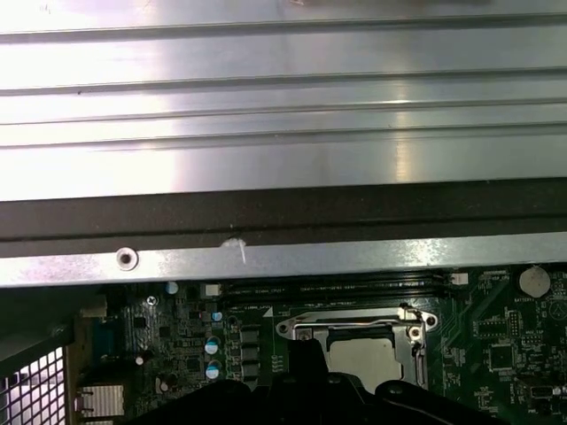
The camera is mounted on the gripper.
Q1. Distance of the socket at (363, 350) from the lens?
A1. 21.4cm.

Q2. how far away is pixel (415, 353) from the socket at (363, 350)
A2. 3.3cm.

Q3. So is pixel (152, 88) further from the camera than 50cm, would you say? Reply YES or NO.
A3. NO.

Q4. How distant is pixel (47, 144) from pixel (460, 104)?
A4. 29.6cm.

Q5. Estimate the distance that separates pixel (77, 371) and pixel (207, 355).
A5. 7.2cm.

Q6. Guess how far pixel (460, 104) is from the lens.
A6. 25.0cm.

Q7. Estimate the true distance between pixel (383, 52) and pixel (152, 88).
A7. 16.5cm.

